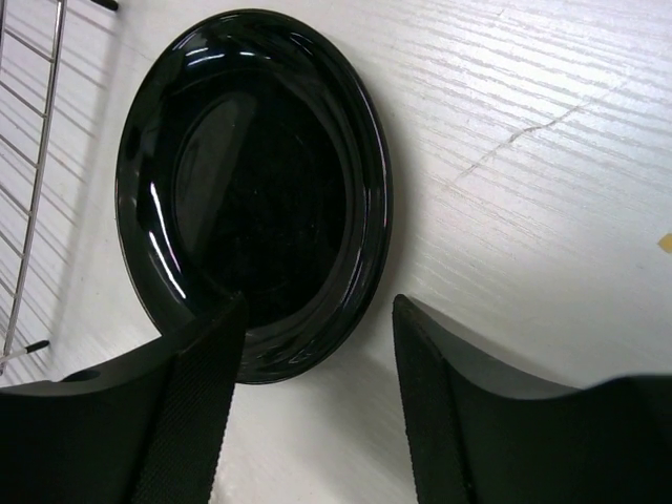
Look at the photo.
Input: what depth is the surface at (271, 407) at
Output: 7.6 inches
Input: what depth is the surface at (35, 245) at
Output: 11.7 inches
Input: what depth is the surface at (22, 206) at
Output: 11.9 inches
